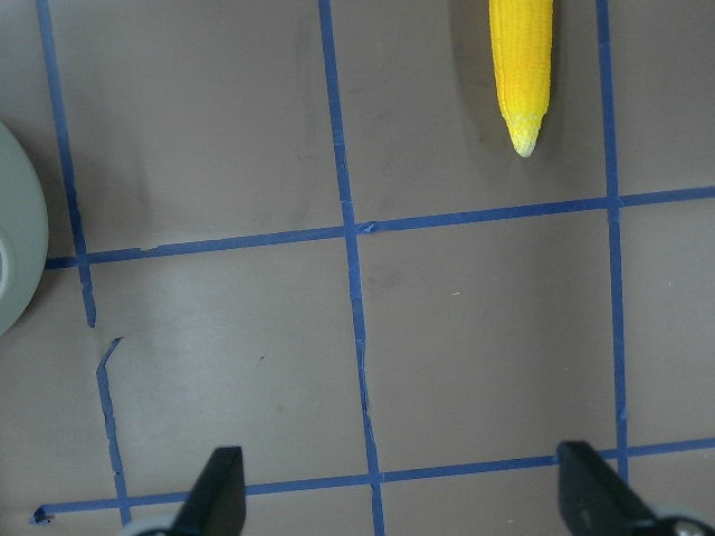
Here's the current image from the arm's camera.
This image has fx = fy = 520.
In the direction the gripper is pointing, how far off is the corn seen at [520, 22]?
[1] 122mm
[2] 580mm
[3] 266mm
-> [3]
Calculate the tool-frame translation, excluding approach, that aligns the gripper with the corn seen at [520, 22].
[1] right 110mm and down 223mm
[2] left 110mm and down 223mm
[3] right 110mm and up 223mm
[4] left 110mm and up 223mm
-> [3]
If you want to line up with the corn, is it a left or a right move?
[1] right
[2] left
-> [1]
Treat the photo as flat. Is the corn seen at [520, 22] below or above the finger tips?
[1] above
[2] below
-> [1]
